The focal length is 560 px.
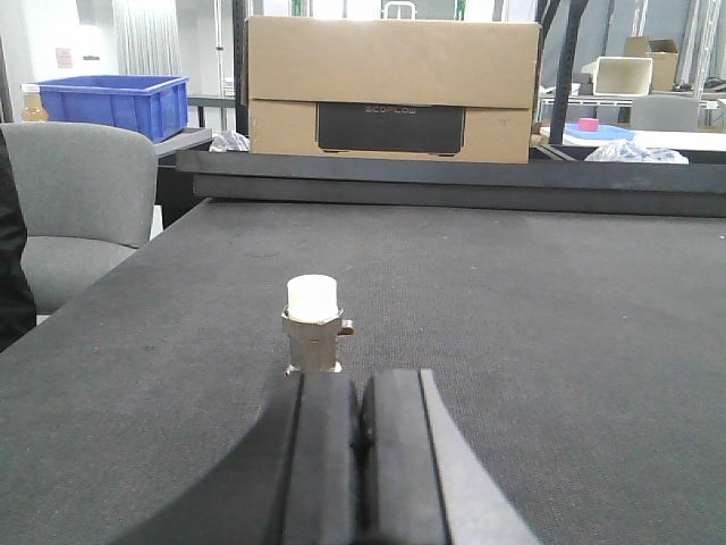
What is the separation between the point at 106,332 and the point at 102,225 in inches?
27.86

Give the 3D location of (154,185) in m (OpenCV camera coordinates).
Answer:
(-0.380, -0.121, 1.097)

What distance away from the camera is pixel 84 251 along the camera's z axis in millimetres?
1133

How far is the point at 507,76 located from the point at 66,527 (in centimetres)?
79.9

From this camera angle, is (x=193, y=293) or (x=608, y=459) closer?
(x=608, y=459)

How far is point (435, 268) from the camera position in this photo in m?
0.659

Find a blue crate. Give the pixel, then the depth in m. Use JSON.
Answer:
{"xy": [112, 102], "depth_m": 1.387}

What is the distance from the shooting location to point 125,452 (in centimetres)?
35.3

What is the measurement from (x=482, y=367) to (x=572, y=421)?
0.083m

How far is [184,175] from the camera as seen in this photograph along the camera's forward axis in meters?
1.043

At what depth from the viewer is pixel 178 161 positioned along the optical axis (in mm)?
918

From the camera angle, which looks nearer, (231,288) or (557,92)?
(231,288)

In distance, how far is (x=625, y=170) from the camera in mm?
889

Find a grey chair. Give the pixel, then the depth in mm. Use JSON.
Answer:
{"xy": [74, 206], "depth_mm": 1151}

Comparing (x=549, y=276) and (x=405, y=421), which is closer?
(x=405, y=421)

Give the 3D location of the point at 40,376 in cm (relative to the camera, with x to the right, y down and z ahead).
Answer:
(-23.7, 9.8, 43.3)

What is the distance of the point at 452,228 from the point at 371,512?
0.757m

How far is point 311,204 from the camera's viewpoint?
0.917 meters

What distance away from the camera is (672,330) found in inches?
20.43

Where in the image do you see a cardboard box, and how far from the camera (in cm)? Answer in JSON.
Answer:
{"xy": [391, 86], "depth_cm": 86.6}
